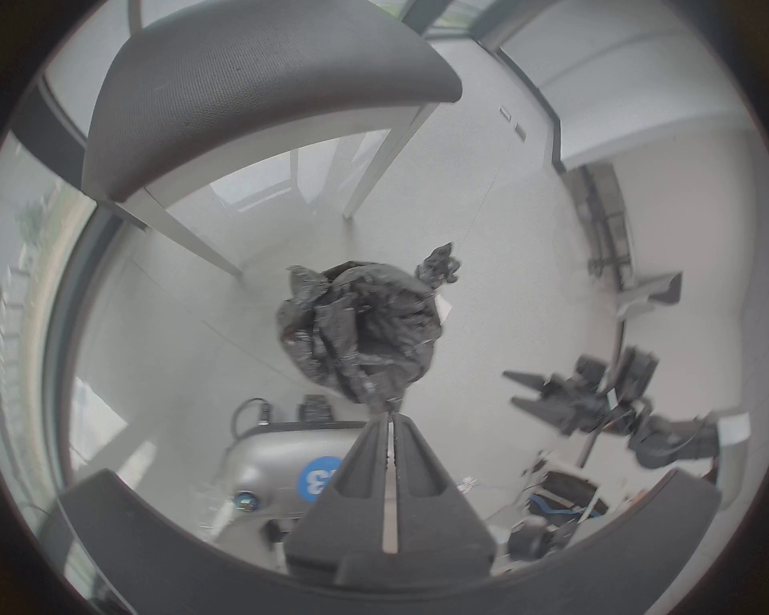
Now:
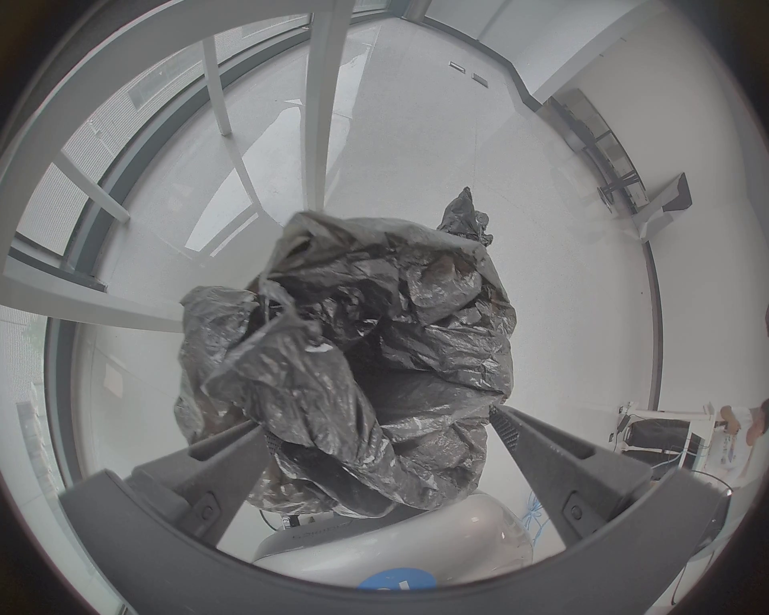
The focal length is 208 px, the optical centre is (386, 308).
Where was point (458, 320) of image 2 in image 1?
[409, 319]
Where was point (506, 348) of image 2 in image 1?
[431, 344]
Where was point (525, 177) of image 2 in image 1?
[518, 234]
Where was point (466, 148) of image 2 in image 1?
[476, 198]
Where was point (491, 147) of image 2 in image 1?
[498, 202]
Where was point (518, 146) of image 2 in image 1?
[524, 205]
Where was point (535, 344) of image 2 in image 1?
[474, 363]
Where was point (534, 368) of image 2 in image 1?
[467, 381]
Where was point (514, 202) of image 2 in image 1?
[497, 252]
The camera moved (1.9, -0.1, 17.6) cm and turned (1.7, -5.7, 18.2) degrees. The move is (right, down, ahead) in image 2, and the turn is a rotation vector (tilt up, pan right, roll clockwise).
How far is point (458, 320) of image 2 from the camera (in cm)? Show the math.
In image 1: (409, 319)
Lens distortion: small
Corrected for the turn = (409, 319) rotated by (-1.7, 5.7, -18.2) degrees = (433, 314)
Parallax in x = 433 - 458 = -25 px
Pixels from centre = 433 - 386 = 47 px
Depth = (focal length × move right - pixels from centre × move ahead) / parallax = (208 × 1.9 - 47 × 17.6) / (-25) = (395.2 - 827.2) / (-25) = -432 / (-25) = 17.3 cm
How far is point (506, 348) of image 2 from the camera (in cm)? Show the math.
In image 1: (431, 344)
Lens distortion: too large to triangulate
Depth by eye ≈ 18.1 cm
